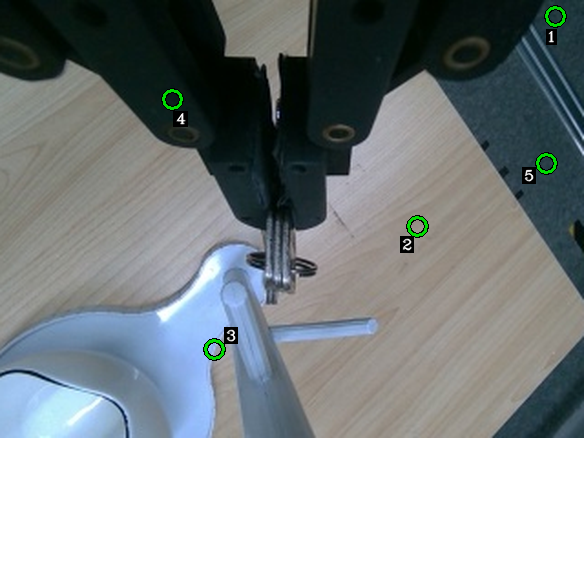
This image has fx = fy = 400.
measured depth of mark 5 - 42.2 in
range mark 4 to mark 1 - 53.6 in
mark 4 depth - 2.5 in
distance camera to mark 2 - 13.8 in
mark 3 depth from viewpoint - 12.3 in
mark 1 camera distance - 41.3 in
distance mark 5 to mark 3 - 44.3 in
